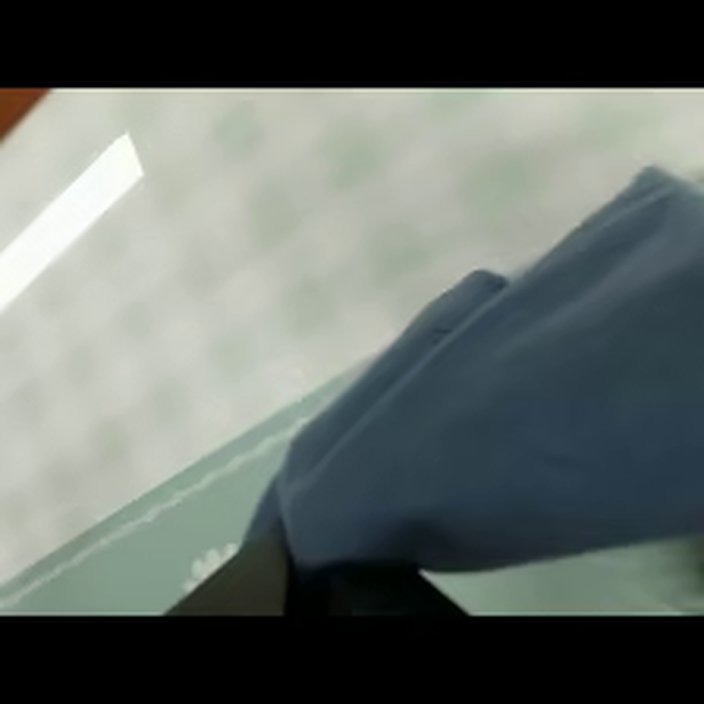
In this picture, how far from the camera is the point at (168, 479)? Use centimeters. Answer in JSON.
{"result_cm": 66.3}

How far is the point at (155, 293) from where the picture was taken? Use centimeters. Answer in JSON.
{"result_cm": 65.5}

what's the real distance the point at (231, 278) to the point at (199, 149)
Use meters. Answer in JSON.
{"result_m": 0.114}

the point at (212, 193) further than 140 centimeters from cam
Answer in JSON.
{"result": false}

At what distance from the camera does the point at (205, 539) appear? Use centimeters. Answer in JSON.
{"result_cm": 64.9}

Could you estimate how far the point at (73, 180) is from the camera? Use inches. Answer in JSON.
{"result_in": 27.2}

